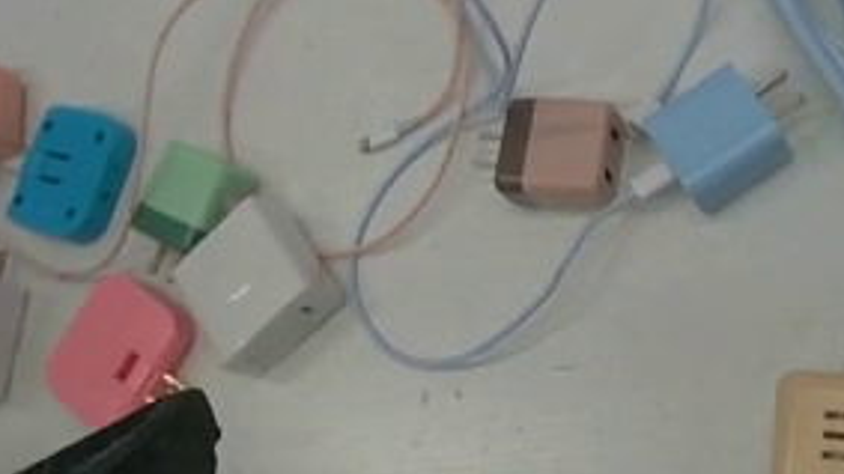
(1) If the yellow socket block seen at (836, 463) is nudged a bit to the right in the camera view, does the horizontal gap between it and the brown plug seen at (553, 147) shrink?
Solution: no
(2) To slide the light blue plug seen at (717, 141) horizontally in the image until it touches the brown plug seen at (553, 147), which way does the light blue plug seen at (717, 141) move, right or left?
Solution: left
